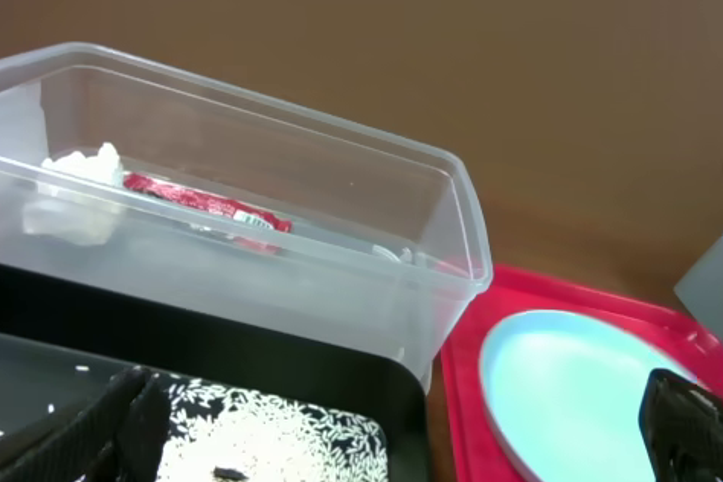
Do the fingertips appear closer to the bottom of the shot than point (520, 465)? no
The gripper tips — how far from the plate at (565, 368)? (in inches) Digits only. 12.7
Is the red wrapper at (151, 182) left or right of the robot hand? left
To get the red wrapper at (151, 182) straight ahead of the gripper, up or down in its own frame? down
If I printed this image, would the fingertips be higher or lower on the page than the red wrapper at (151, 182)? lower
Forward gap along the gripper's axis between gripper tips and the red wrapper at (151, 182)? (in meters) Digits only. 0.304
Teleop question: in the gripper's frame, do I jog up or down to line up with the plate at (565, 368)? down
